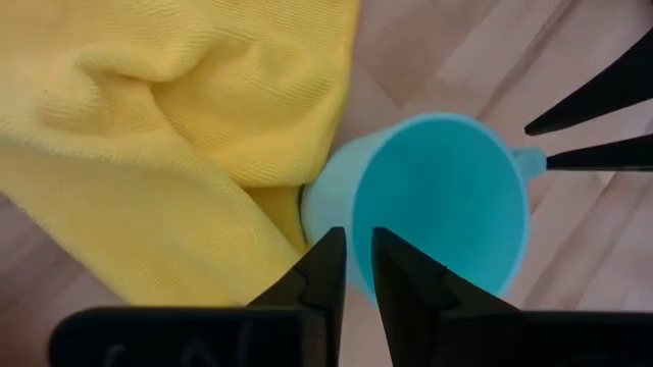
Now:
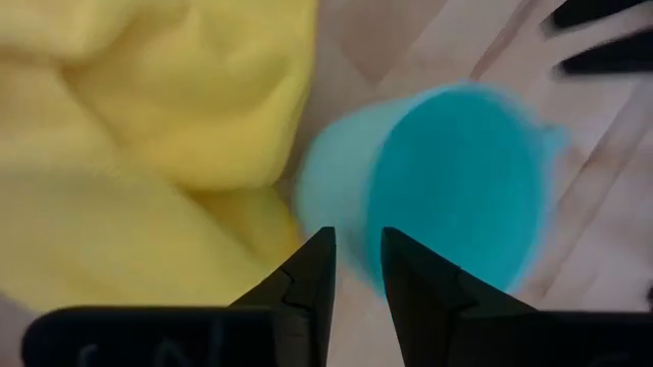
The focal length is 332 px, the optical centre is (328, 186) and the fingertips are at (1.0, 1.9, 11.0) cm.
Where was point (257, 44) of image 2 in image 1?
[303, 72]
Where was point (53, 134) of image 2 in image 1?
[147, 135]
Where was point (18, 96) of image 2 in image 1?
[122, 107]
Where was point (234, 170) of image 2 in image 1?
[279, 172]
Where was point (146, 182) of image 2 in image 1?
[212, 178]
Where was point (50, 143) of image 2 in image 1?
[145, 142]
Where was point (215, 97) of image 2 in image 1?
[268, 113]
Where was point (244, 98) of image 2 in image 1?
[290, 115]
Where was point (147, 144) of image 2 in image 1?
[214, 147]
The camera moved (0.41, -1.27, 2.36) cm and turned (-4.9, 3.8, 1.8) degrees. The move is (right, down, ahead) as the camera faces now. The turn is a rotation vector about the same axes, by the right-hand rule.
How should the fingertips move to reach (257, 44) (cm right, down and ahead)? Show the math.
Match in image 1: (303, 72)
Lens distortion: small
With the camera's turn undone = (303, 72) rotated by (4.9, -3.8, -1.8) degrees = (275, 39)
Disparity in x = 275 - 257 = 18 px
Pixels from centre = 275 - 328 = -53 px
Depth = (focal length × move right - pixels from centre × move ahead) / disparity = (332 × 0.41 - (-53) × 2.36) / 18 = (136.12 - (-125.08)) / 18 = 261.2 / 18 = 14.5 cm
Right of the camera = (x - centre x) × depth / focal length = (257 - 328) × 14.5 / 332 = -3.1 cm
Down from the camera = (y - centre y) × depth / focal length = (44 - 186) × 14.5 / 332 = -6.2 cm
From the fingertips = (right, down, depth) - fingertips = (-3.1, -6.2, 14.5) - (1.0, 1.9, 11.0) = (-4.1, -8.1, 3.5) cm
Between the fingers? no
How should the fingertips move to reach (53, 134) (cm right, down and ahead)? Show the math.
Match in image 1: (147, 135)
Lens distortion: small
With the camera's turn undone = (147, 135) rotated by (4.9, -3.8, -1.8) degrees = (112, 109)
Disparity in x = 112 - 53 = 59 px
Pixels from centre = 112 - 328 = -216 px
Depth = (focal length × move right - pixels from centre × move ahead) / disparity = (332 × 0.41 - (-216) × 2.36) / 59 = (136.12 - (-509.76)) / 59 = 645.88 / 59 = 10.9 cm
Right of the camera ≈ -9.2 cm
Down from the camera ≈ -1.8 cm
From the fingertips = (right, down, depth) - fingertips = (-9.2, -1.8, 10.9) - (1.0, 1.9, 11.0) = (-10.2, -3.7, -0.1) cm
Between the fingers? no
